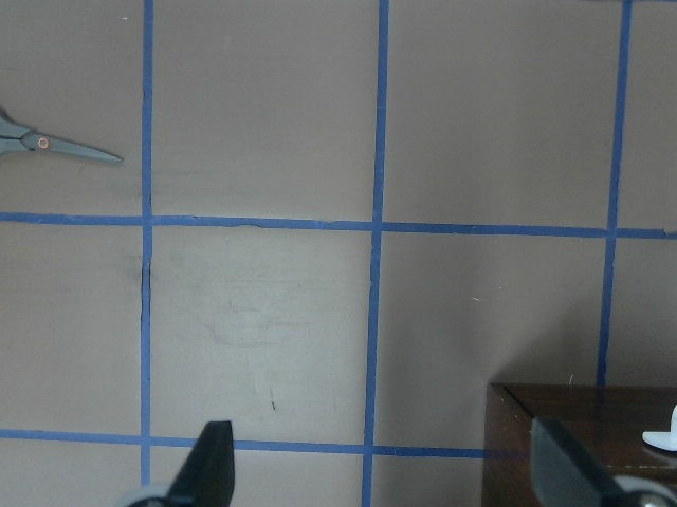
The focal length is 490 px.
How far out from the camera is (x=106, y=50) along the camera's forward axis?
19.85 inches

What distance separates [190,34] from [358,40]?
0.17 metres

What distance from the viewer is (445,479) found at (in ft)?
1.71

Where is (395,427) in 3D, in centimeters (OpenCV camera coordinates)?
(5.5, 18.6, 52.0)

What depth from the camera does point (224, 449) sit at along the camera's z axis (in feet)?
0.44

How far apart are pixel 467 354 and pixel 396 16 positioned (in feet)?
1.17

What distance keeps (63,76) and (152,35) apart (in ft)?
0.34

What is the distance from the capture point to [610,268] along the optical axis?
0.51 metres

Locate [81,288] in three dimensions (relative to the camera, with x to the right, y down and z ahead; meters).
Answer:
(-0.277, 0.039, 0.519)

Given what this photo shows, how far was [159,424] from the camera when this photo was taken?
1.726 feet

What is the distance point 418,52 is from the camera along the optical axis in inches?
19.59

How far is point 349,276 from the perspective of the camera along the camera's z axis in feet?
1.68

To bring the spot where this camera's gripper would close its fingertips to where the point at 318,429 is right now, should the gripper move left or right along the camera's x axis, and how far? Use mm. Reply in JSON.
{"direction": "left", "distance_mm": 38}

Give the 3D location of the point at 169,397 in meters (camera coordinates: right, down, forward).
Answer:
(-0.186, 0.156, 0.524)

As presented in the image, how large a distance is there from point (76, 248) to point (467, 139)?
42.4 centimetres

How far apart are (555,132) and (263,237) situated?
31.9 centimetres

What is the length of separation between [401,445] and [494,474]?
0.318 feet

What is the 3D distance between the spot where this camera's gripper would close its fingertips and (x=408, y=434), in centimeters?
38.9

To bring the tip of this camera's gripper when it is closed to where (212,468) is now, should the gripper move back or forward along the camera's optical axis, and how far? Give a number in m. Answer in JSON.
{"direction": "back", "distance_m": 0.038}

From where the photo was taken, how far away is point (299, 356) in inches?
20.41

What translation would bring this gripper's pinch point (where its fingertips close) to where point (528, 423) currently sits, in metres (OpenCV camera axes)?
(0.140, 0.082, 0.241)

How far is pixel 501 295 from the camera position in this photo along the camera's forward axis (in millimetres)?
510
